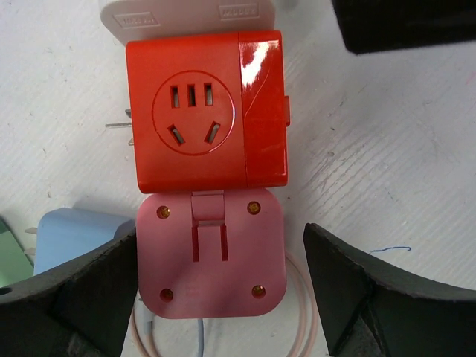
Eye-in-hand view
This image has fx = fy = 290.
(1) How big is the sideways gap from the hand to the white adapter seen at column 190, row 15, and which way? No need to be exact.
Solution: Left: 1 centimeter.
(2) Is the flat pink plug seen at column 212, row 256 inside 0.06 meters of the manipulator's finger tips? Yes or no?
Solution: Yes.
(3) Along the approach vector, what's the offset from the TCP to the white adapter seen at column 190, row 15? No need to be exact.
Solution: 3 centimeters.
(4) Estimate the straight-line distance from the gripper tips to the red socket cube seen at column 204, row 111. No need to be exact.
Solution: 6 centimeters.
